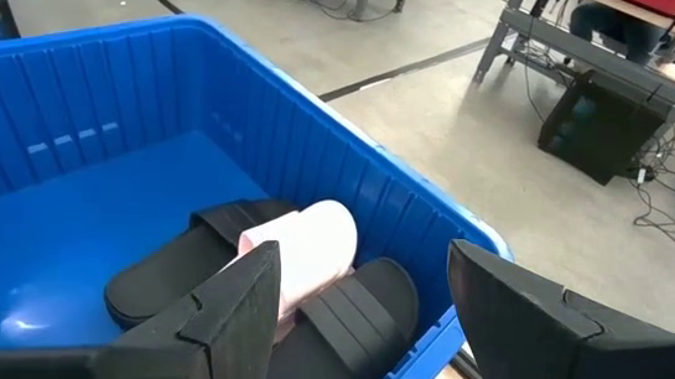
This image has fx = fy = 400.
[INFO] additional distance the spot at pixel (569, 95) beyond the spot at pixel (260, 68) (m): 1.848
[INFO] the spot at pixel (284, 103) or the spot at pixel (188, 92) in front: spot at pixel (284, 103)
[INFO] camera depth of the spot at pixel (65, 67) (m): 0.517
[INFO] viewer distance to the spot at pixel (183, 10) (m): 3.169
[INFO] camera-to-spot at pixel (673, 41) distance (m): 2.864
